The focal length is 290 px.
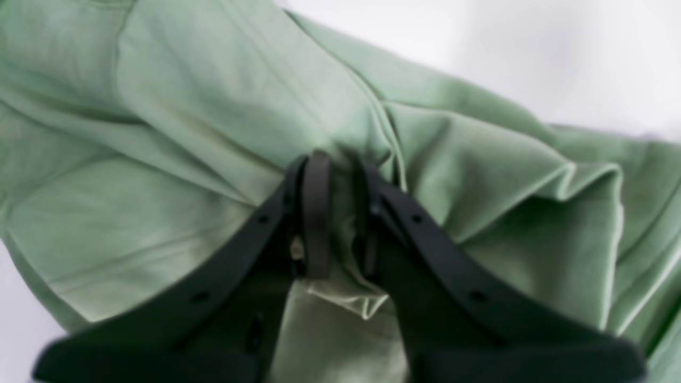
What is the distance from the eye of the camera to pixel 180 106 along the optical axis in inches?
4.49

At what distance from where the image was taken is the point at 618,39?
9.7 centimetres

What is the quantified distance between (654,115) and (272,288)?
0.14 meters

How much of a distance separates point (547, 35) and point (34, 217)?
219mm

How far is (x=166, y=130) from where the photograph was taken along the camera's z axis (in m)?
0.11

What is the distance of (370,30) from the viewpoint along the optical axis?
4.45 inches

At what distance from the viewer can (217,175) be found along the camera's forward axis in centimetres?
11.7

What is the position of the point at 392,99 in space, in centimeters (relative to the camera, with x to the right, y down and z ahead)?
(1.9, -3.4, 10.8)

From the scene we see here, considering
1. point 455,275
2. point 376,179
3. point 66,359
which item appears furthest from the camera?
point 376,179

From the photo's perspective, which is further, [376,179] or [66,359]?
[376,179]

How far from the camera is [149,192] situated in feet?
0.40

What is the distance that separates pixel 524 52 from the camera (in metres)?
0.10

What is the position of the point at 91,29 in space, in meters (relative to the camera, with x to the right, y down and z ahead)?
(-0.101, -0.066, 0.116)

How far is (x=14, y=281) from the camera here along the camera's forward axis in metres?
0.15

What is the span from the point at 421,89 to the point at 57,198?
0.16 meters

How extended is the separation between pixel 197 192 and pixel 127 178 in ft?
0.10

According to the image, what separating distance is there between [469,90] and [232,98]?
87 mm

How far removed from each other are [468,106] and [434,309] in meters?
0.07

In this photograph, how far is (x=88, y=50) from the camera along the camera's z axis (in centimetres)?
11.5

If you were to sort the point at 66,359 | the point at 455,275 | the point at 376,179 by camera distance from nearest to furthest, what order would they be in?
the point at 66,359 < the point at 455,275 < the point at 376,179

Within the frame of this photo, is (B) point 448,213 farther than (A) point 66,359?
Yes

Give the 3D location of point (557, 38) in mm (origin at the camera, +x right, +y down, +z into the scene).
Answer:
(75, -53, 100)

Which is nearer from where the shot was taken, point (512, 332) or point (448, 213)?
point (512, 332)
